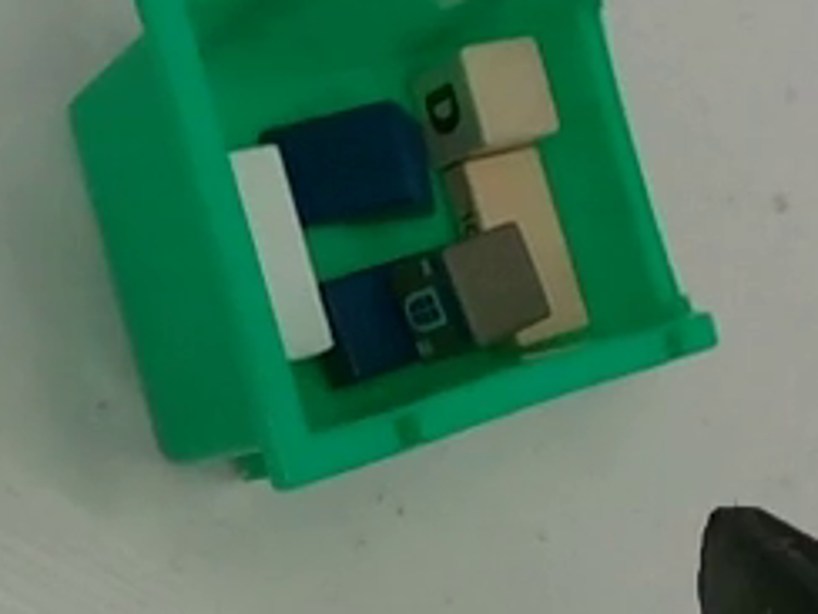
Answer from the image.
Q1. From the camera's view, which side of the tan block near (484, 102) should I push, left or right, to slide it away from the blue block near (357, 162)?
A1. Left

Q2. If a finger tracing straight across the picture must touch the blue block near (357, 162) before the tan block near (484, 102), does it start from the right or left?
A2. Left

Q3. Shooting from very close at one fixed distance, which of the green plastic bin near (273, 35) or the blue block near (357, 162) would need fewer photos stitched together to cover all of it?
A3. The blue block

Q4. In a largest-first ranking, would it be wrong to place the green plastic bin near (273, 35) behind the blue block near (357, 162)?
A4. Yes

